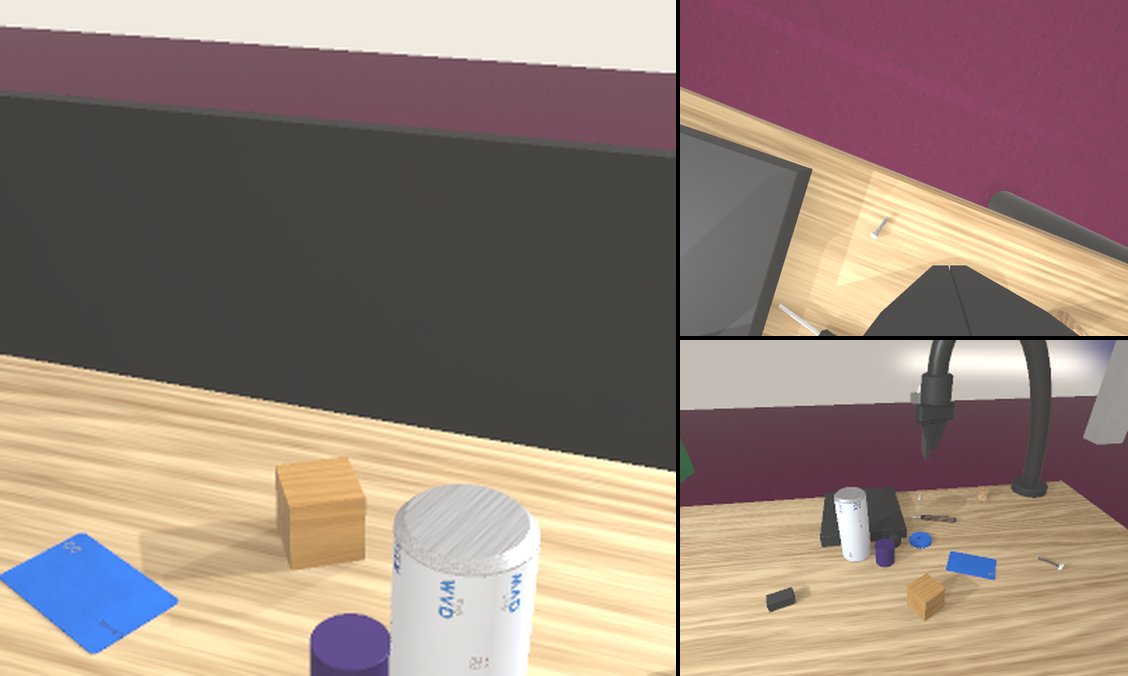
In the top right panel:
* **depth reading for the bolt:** 21.8 cm
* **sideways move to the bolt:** 4.1 cm to the left
